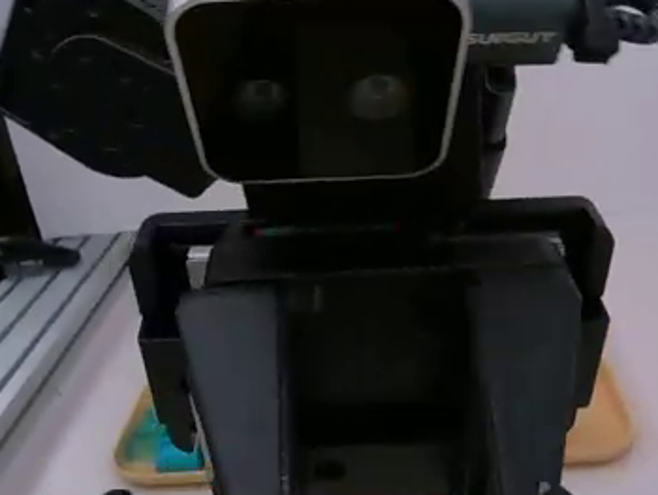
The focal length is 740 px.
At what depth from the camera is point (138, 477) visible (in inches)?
20.74

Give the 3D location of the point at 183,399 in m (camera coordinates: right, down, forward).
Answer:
(-0.034, 0.035, 0.171)

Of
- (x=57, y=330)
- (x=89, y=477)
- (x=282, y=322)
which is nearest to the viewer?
(x=282, y=322)

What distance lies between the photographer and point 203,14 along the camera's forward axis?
0.319 ft

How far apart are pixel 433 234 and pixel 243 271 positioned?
0.040 meters

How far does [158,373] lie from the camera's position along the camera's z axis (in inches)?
6.53

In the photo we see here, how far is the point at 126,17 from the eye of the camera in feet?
0.675

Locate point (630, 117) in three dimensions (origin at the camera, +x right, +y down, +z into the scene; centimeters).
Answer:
(32.0, -13.7, 78.2)

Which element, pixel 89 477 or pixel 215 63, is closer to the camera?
pixel 215 63

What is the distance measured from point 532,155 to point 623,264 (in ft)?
0.519

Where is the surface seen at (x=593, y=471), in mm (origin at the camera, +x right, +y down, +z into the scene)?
(175, 148, 484)

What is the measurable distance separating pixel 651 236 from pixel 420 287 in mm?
706

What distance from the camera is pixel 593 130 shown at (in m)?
0.790

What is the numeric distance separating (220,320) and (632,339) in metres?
0.555

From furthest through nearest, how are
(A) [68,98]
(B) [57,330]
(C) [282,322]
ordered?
(B) [57,330] > (A) [68,98] > (C) [282,322]

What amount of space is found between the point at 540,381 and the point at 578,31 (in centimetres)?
5.7

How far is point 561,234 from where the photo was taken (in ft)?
0.512

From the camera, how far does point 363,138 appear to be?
0.390ft

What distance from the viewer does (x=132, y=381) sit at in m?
0.657

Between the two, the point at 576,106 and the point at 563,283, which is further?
the point at 576,106

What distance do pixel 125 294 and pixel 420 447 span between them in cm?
69.4

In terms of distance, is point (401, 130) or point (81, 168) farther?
point (81, 168)

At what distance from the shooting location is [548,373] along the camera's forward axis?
125mm
